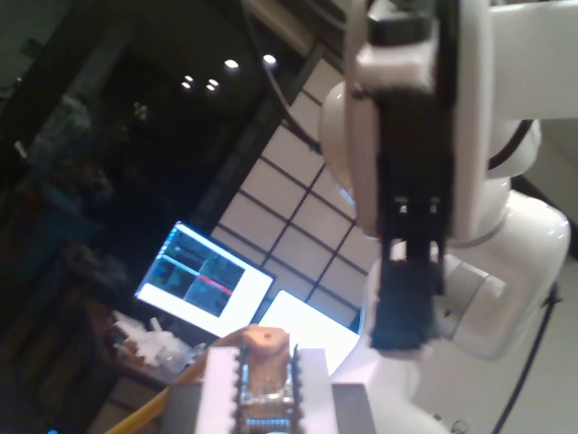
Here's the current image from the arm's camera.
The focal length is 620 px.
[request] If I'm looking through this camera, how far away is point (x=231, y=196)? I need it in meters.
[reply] 2.585 meters.
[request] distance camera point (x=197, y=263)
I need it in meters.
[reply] 2.113 meters.
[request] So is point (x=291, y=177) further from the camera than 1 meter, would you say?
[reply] Yes.
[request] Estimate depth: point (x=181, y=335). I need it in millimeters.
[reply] 2084 millimeters.
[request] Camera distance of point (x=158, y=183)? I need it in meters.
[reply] 2.509 meters.
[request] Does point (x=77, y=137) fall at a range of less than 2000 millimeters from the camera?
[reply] No.
